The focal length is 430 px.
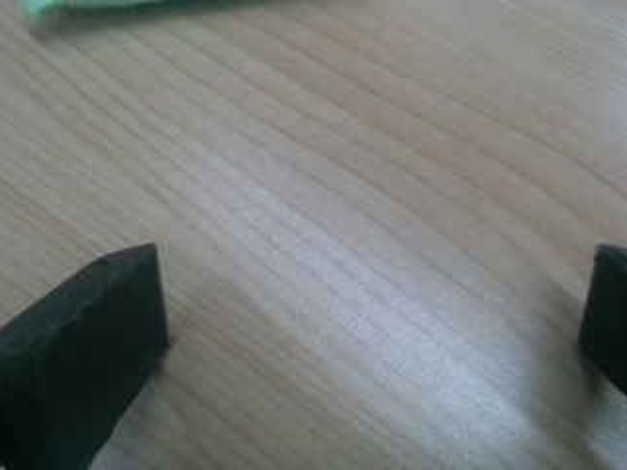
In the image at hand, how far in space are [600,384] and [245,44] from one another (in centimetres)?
13.7

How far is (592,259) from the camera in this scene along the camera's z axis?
0.10 metres

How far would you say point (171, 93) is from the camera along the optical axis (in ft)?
0.43

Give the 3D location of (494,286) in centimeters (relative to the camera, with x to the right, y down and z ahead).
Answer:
(4.3, 1.2, 9.9)

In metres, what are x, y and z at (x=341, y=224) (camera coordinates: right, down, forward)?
(0.007, -0.003, 0.109)

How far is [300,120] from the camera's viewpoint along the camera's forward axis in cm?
12.4

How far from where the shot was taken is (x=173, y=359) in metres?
0.10

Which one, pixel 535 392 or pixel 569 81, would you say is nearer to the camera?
pixel 535 392

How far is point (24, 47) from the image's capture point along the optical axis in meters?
0.14

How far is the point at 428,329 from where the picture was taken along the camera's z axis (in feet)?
0.31

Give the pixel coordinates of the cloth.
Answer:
(77, 0)

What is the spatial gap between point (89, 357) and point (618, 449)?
3.94 inches

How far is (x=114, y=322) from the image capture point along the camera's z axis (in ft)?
0.23

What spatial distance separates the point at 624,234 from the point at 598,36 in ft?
0.25

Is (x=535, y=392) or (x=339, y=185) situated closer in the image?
(x=535, y=392)

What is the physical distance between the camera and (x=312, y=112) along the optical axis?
126 mm

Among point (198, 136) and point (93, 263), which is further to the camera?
point (198, 136)
